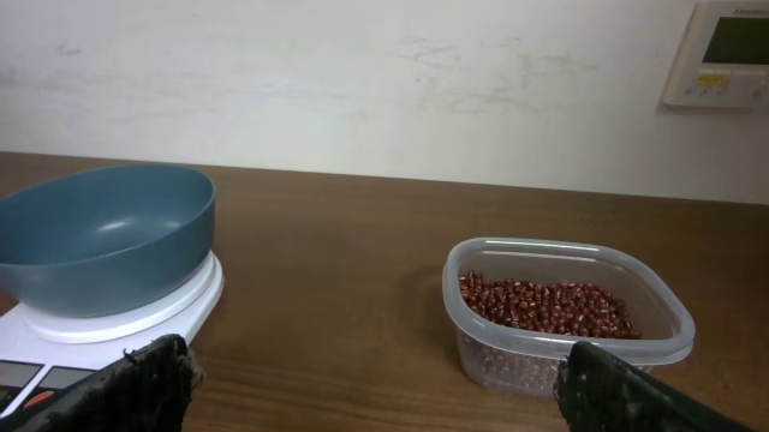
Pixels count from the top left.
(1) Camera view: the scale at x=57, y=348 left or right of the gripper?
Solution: Left
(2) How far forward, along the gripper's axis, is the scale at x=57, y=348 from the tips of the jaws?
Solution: About 14.3 cm
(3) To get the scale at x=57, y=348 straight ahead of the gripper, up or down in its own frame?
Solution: Down
